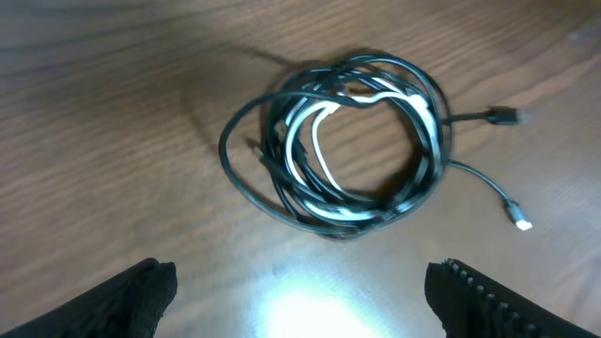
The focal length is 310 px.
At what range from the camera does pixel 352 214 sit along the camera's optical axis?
0.797 feet

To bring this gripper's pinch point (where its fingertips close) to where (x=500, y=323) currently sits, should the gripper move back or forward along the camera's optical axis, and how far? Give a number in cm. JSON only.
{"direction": "back", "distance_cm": 2.4}

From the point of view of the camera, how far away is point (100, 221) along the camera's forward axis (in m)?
0.204

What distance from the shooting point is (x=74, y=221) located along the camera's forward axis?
0.200 metres

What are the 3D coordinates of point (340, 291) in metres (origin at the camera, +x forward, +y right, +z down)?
(0.249, 0.031, 0.100)

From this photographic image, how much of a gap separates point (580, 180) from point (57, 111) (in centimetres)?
49.0

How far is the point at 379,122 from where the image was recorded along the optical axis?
26.6 cm

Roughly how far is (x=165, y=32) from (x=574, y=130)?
0.418 meters

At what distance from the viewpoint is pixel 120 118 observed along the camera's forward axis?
0.210 m

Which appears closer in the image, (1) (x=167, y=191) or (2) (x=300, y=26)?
(1) (x=167, y=191)

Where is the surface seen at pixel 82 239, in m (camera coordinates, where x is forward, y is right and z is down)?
(0.201, -0.147, 0.047)

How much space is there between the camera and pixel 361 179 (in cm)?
25.9

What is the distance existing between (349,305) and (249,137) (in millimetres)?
159

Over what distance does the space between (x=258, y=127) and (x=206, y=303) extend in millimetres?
136

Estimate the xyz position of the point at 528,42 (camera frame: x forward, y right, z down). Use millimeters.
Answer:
(320, 239, -134)

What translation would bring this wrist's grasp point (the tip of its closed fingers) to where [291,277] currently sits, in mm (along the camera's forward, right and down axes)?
(143, -8, 51)

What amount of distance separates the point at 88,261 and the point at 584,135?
487mm

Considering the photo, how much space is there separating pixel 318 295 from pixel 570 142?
12.64 inches

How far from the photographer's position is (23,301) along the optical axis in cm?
19.0

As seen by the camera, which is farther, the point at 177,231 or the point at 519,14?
the point at 519,14

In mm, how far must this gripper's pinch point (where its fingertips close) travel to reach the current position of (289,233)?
146

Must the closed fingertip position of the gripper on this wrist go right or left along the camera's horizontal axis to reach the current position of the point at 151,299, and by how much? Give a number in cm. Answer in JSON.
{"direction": "left", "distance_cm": 4.6}

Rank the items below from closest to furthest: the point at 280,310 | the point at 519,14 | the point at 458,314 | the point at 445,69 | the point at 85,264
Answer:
the point at 458,314, the point at 85,264, the point at 280,310, the point at 445,69, the point at 519,14

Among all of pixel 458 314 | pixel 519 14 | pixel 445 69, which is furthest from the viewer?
pixel 519 14

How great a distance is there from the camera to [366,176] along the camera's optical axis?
26.0 cm

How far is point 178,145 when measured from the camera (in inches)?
8.65

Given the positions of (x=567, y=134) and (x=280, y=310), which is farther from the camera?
(x=567, y=134)
